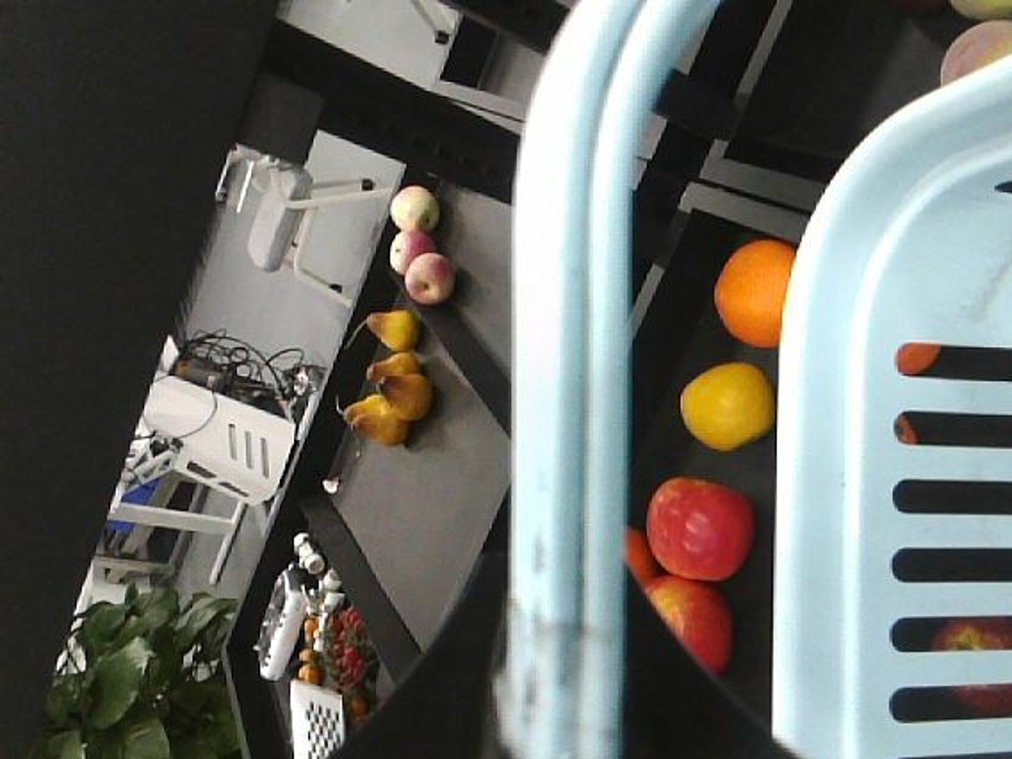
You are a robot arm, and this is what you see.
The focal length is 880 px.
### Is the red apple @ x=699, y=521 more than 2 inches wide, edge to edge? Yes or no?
yes

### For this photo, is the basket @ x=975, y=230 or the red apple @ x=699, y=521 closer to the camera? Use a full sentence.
Of the basket @ x=975, y=230 and the red apple @ x=699, y=521, the shallower in depth is the basket.

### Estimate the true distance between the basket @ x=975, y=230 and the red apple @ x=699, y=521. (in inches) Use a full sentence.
As the crow flies, the basket @ x=975, y=230 to the red apple @ x=699, y=521 is 21.8 inches.

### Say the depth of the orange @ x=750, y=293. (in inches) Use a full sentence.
The distance between the camera and the orange @ x=750, y=293 comes out to 29.9 inches.

